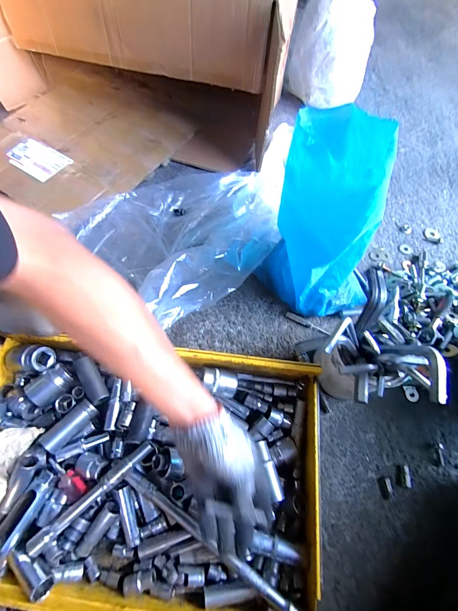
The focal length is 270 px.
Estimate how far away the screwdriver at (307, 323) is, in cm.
53.9
